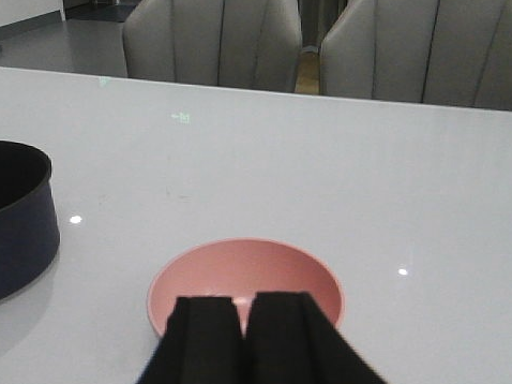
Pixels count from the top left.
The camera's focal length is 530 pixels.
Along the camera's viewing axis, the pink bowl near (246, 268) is forty-three centimetres out.
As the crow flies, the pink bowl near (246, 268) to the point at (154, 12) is one hundred eleven centimetres.
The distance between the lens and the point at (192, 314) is eleven centimetres.
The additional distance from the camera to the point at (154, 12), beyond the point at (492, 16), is nineteen centimetres.
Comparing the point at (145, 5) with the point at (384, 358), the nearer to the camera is the point at (384, 358).
